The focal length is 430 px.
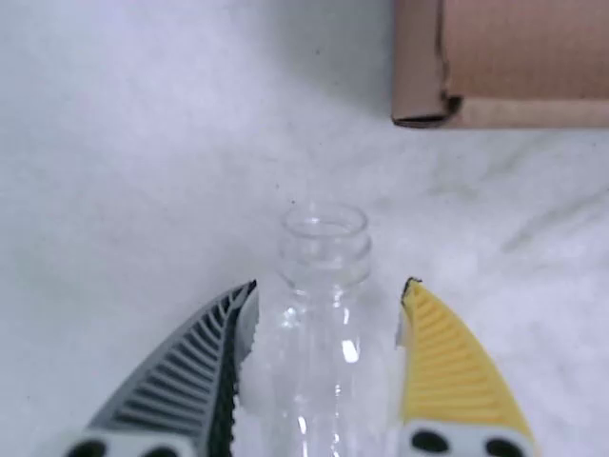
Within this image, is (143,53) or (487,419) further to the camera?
(143,53)

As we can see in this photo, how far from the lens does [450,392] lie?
0.284ft

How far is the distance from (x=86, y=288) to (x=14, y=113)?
0.183 feet

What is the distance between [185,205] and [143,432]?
0.070m

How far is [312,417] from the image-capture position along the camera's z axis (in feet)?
0.452

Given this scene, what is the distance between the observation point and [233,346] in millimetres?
102

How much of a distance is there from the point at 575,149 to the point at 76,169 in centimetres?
14.6

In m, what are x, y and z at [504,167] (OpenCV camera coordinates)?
(0.058, -0.018, 0.126)

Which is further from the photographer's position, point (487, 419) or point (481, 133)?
point (481, 133)

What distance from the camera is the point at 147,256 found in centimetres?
13.4

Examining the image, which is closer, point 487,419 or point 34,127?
point 487,419

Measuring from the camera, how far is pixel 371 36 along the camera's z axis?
0.390ft

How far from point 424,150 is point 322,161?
30 mm

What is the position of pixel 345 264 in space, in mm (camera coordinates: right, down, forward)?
(12, 10, 127)

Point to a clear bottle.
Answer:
(324, 242)

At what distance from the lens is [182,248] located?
0.438 ft

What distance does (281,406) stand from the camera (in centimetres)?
13.7

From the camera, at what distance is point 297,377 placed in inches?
5.31
